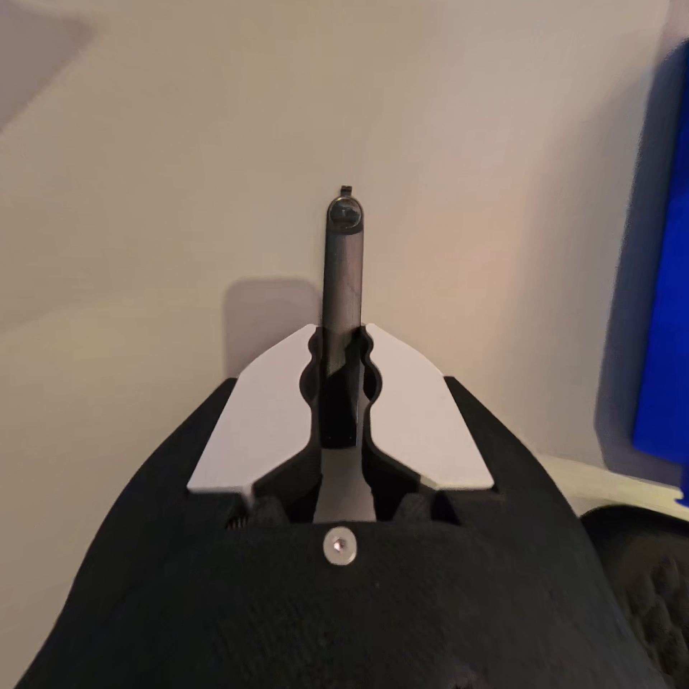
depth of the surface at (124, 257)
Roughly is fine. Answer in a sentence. The estimated depth of the surface at (124, 257) from the camera is 5 inches.
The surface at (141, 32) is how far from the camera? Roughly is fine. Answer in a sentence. The surface at (141, 32) is at a depth of 6 inches.
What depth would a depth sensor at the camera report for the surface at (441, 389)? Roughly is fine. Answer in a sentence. The z-distance from the camera to the surface at (441, 389) is 4 inches.
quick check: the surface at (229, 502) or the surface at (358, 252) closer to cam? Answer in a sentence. The surface at (229, 502) and the surface at (358, 252) differ in depth, and the closer of them is the surface at (229, 502).
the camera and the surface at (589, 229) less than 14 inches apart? yes
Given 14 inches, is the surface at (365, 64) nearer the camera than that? yes
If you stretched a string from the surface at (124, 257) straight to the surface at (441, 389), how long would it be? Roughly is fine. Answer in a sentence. The distance of the surface at (124, 257) from the surface at (441, 389) is about 6 inches.
